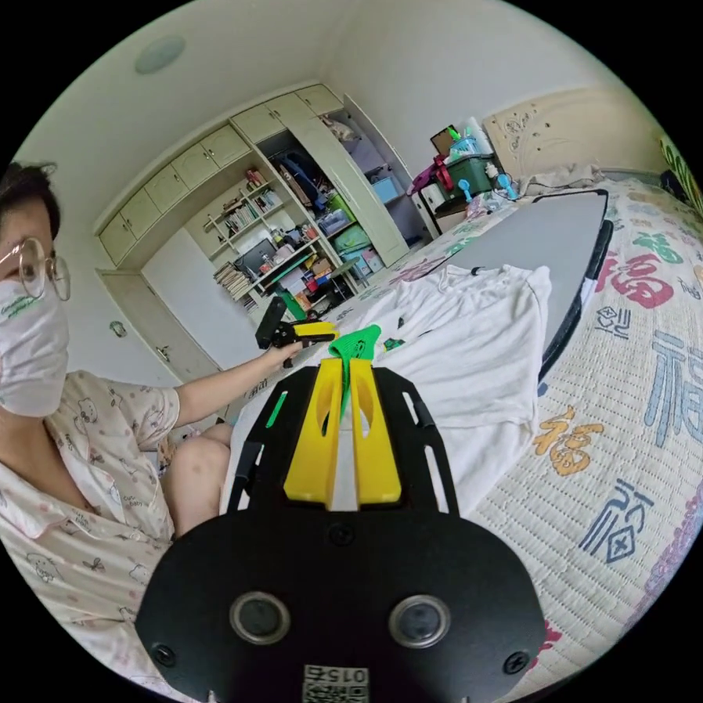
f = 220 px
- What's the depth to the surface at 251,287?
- 2756 millimetres
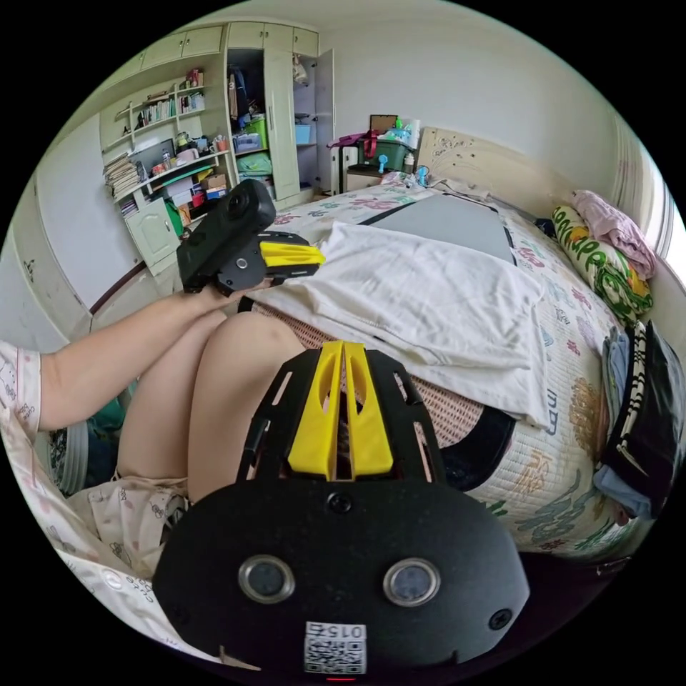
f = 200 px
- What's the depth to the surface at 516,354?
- 260 millimetres
